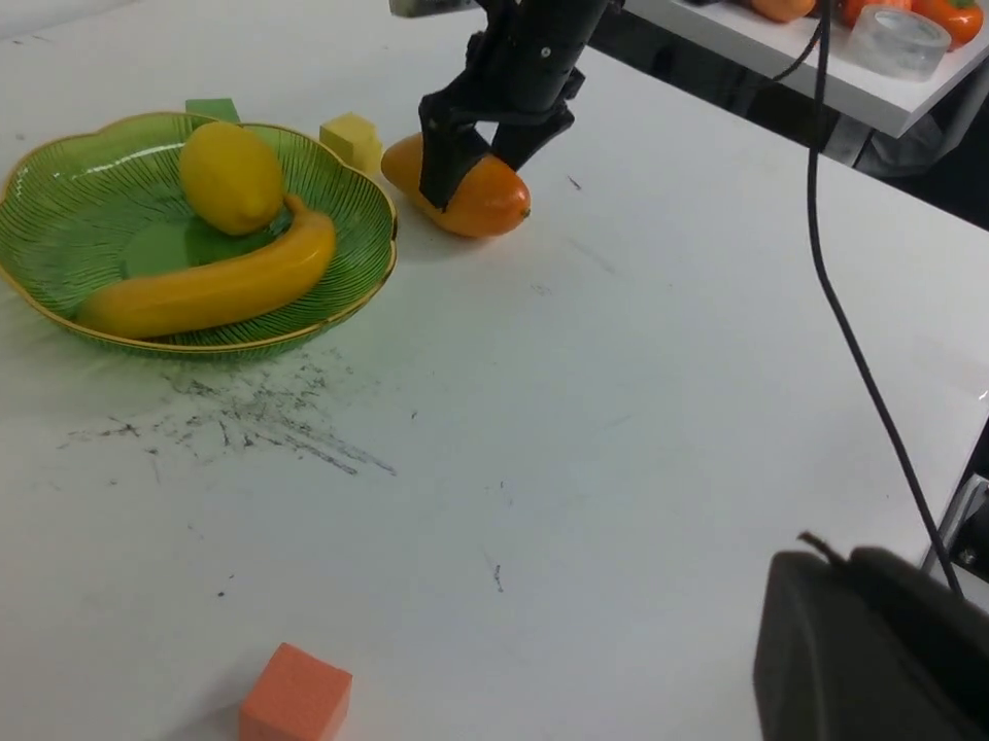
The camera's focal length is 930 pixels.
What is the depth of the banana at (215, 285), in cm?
57.0
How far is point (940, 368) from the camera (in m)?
0.67
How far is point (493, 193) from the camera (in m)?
0.64
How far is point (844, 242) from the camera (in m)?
0.77
